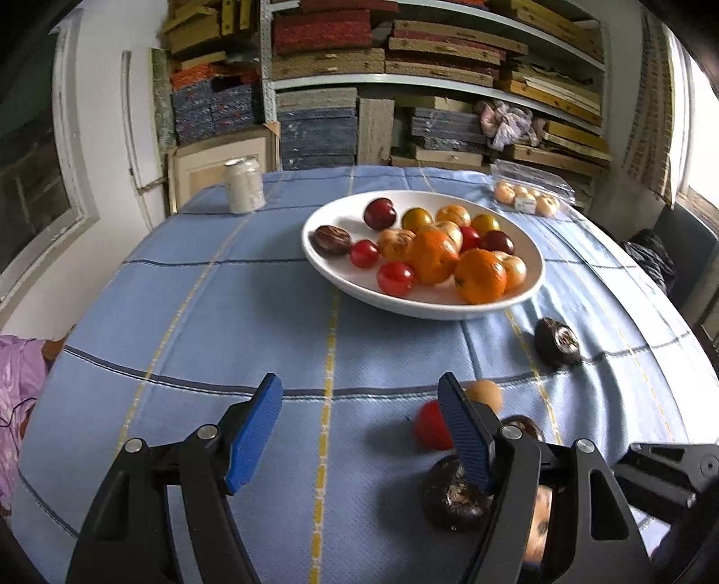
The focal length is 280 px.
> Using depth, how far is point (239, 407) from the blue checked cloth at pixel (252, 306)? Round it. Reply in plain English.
Taking depth into account, point (239, 407) and the blue checked cloth at pixel (252, 306) are 17 cm apart.
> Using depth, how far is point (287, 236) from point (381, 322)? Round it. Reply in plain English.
Taking depth into account, point (287, 236) and point (381, 322) are 19 cm apart.
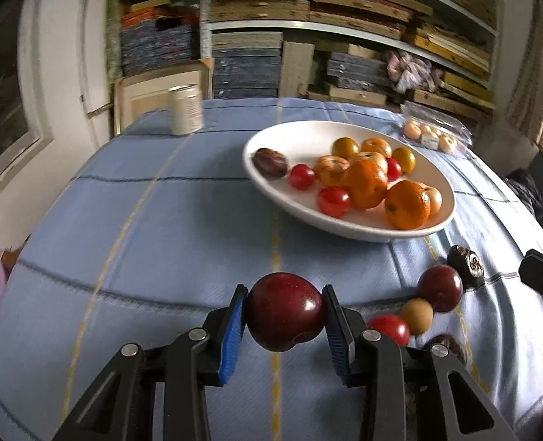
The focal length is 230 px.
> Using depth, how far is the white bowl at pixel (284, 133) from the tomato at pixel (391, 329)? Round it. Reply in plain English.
Taking depth into account, the white bowl at pixel (284, 133) and the tomato at pixel (391, 329) are 28 cm apart.
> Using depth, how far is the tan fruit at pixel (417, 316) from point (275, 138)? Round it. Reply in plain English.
Taking depth into account, the tan fruit at pixel (417, 316) and point (275, 138) are 27 cm apart.
